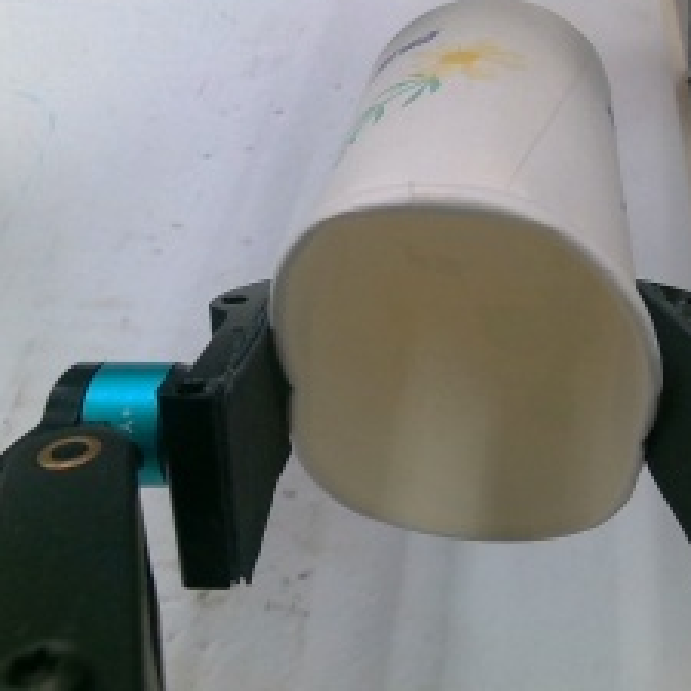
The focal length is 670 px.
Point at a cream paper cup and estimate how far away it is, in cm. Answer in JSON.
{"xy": [465, 330], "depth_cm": 8.6}
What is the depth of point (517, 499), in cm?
9.7
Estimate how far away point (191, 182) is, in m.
0.301
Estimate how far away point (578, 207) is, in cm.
8.2
